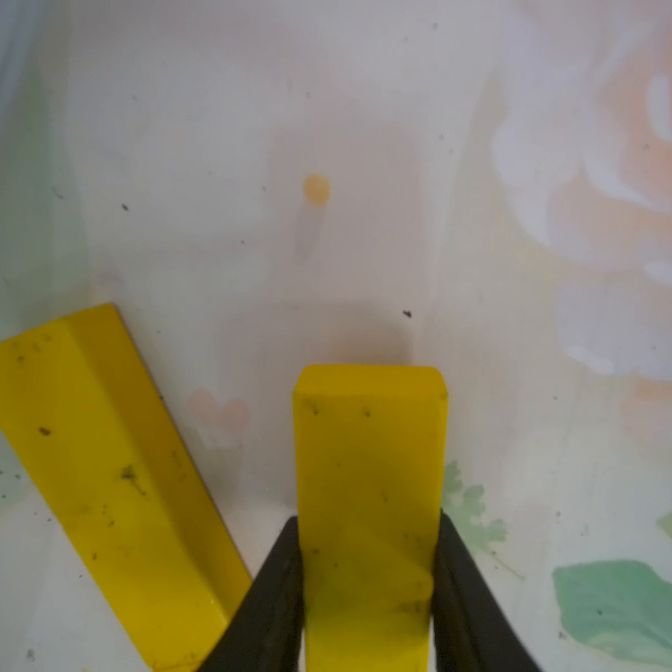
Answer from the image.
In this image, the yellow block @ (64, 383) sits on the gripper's left.
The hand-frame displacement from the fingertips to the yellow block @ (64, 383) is 0.069 m to the left, 0.039 m up and 0.007 m forward.
